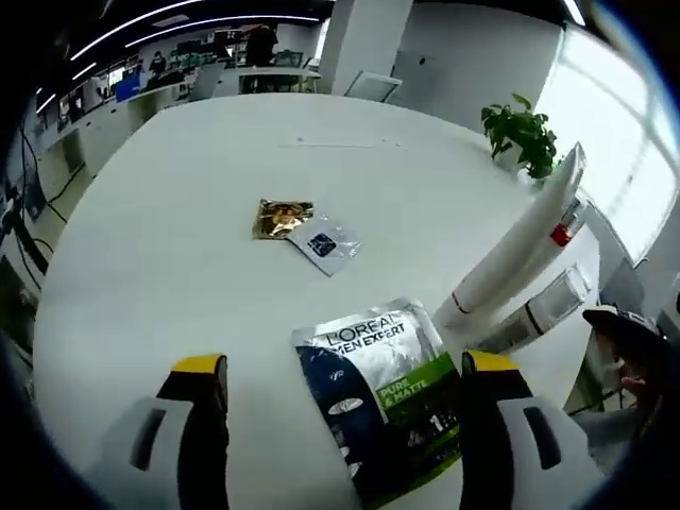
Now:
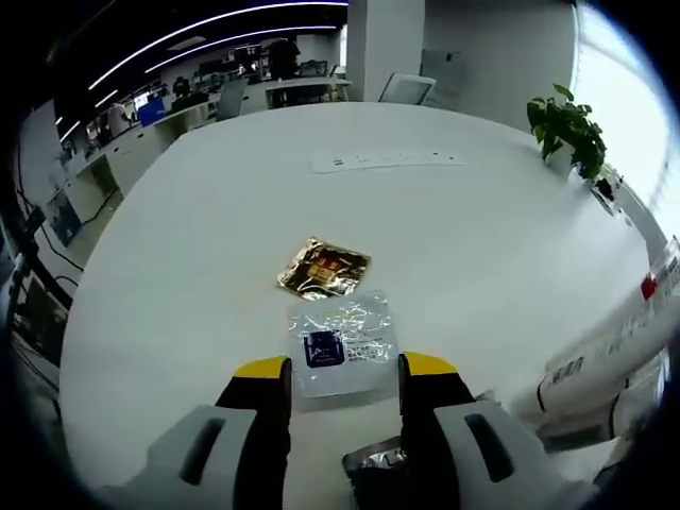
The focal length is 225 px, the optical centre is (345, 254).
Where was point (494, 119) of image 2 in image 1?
[457, 122]
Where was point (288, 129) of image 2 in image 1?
[260, 112]
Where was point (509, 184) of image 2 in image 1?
[448, 170]
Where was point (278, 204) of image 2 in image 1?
[251, 167]
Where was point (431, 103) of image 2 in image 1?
[395, 101]
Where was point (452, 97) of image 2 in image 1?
[419, 98]
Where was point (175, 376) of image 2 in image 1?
[160, 287]
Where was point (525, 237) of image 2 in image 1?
[454, 207]
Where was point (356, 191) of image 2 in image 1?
[313, 162]
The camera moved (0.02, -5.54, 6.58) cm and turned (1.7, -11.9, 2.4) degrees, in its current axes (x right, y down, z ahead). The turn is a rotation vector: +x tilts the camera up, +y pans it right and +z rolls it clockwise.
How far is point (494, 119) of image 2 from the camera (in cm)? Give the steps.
Same point in image 1: (457, 122)
Lens distortion: too large to triangulate
Depth ≈ 181.4 cm
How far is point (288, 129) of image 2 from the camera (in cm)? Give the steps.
Same point in image 1: (260, 112)
Lens distortion: too large to triangulate
Depth ≈ 47.9 cm
